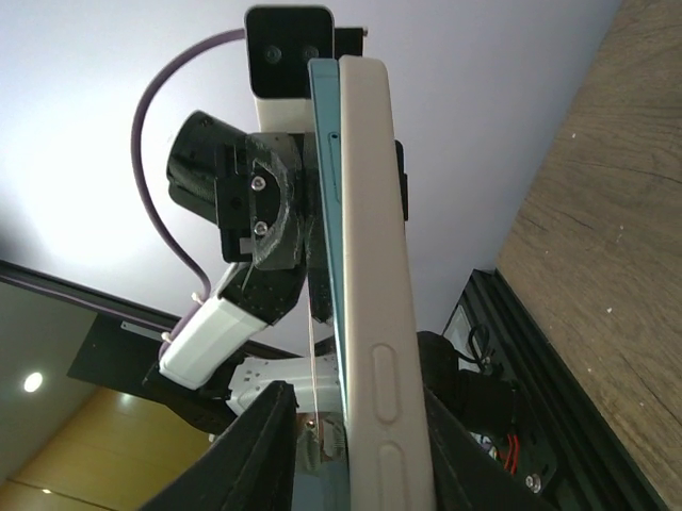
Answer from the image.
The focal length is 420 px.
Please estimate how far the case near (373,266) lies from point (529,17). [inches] 25.1
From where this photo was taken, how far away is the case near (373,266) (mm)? 87
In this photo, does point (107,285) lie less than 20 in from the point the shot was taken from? no
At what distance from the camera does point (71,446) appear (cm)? 328.0
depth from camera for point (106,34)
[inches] 22.6
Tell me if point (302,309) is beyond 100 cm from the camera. no
